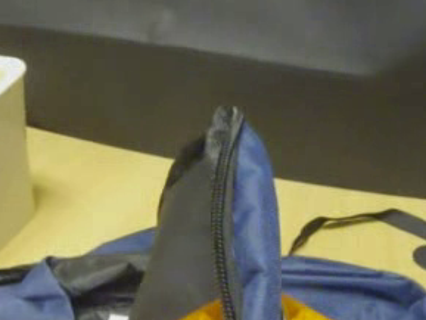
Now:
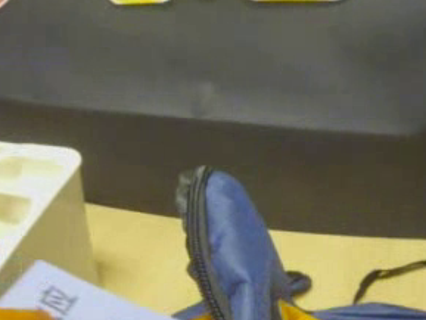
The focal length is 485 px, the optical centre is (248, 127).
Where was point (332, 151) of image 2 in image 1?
[284, 88]
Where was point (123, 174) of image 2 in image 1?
[75, 99]
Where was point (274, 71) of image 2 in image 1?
[234, 2]
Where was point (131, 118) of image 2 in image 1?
[86, 39]
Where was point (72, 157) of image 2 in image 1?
[17, 66]
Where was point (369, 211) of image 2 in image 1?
[317, 156]
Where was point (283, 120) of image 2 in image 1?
[237, 52]
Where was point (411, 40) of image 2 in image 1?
out of view
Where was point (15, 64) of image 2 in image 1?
out of view
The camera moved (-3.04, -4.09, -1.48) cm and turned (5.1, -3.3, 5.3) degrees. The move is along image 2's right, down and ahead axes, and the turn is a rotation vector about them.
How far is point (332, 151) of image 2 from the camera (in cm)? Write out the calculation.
Match in image 1: (284, 88)
Lens distortion: too large to triangulate
Estimated depth ≈ 60.2 cm
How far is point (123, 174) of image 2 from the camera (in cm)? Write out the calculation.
Match in image 1: (75, 99)
Lens distortion: too large to triangulate
Estimated depth ≈ 72.6 cm
